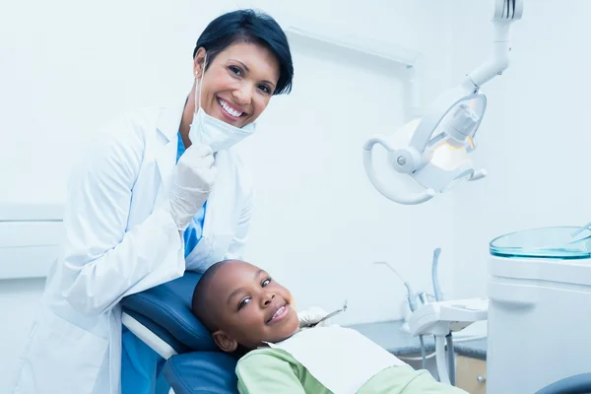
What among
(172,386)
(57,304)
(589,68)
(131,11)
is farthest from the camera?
(589,68)

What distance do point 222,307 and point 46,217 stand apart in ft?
2.60

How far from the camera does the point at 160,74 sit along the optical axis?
2.05 metres

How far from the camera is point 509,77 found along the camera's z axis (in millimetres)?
2807

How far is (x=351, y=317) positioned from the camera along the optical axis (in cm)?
262

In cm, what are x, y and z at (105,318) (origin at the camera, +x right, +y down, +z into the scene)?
(-42, 27, 129)

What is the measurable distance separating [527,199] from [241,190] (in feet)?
5.42

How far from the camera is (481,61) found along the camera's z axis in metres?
2.95

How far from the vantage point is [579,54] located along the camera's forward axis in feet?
8.34

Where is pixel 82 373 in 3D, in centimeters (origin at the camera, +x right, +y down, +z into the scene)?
(-46, 39, 128)

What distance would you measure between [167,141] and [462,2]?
2209 millimetres

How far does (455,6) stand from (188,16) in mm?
1602

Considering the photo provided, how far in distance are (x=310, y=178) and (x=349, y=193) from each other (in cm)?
23

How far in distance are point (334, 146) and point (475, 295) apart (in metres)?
1.06

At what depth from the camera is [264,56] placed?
1438 mm

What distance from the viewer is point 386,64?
2.83m

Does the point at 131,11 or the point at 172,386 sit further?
the point at 131,11

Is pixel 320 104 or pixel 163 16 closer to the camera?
pixel 163 16

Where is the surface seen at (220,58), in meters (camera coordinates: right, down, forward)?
(-0.18, -0.34, 1.42)

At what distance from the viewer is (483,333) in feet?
7.78

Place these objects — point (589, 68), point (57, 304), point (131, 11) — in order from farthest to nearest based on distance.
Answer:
point (589, 68)
point (131, 11)
point (57, 304)

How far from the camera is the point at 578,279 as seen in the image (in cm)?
112

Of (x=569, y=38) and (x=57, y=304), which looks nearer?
(x=57, y=304)
